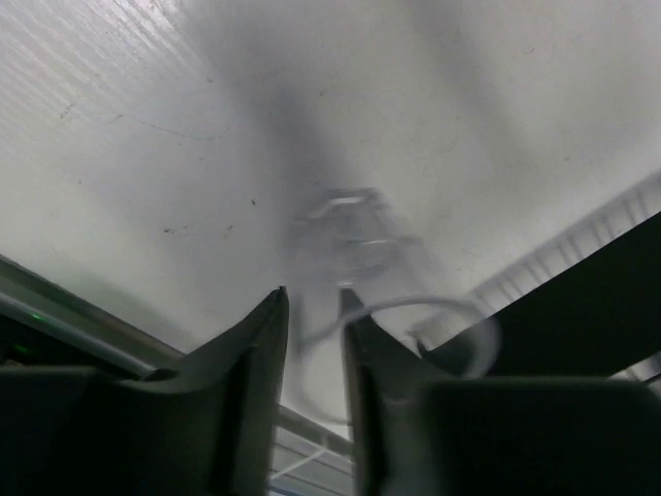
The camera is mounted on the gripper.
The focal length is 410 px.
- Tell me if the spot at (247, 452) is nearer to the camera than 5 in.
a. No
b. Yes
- b
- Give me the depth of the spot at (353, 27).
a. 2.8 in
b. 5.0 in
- b
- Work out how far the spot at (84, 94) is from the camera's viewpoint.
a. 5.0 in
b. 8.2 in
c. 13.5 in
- a
